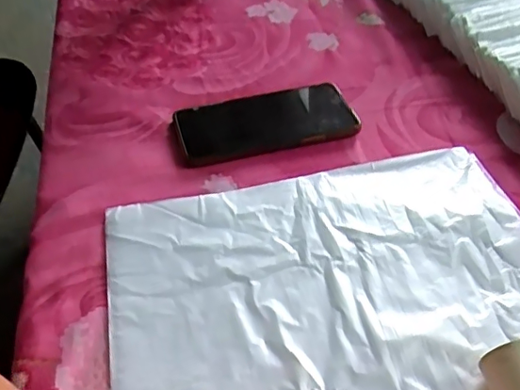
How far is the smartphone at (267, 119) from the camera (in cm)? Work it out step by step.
Edges: (176, 143), (352, 109)
True span across the view ≈ 16.8 cm
Span in pixels = √((352 − 176)² + (143 − 109)²) = 179 px
Focal length ≈ 530 px
Depth = focal length × true span / span in pixels = 530 × 16.8 / 179 = 49.7 cm
